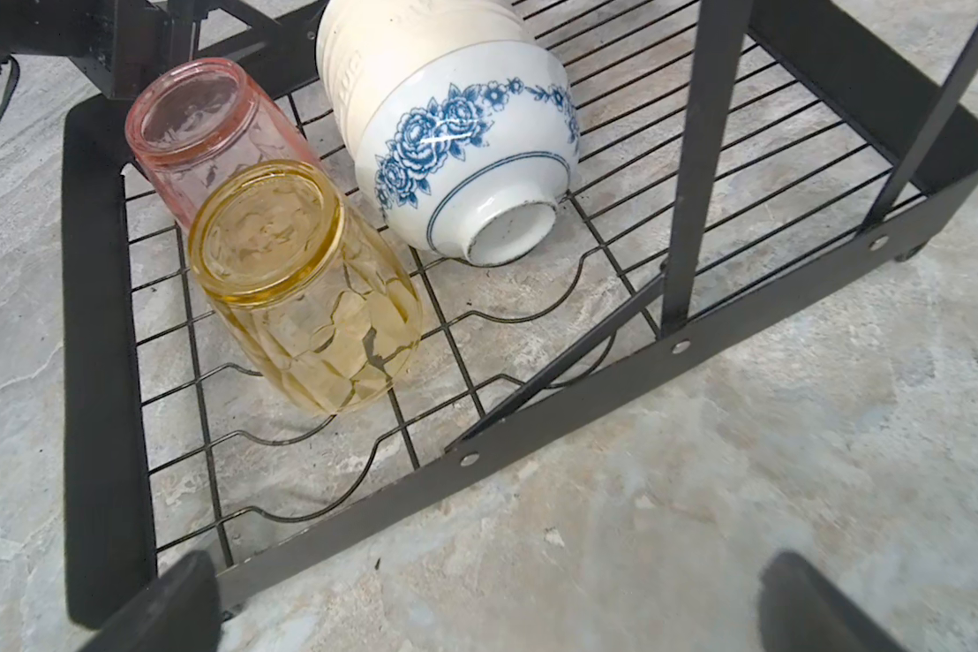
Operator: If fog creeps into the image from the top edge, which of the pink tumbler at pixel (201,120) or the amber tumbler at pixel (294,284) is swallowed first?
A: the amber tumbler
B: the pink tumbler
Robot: B
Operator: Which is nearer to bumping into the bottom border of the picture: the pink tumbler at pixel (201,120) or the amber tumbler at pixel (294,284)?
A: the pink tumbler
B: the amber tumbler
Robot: B
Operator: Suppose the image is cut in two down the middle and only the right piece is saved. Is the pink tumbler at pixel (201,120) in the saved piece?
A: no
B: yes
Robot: A
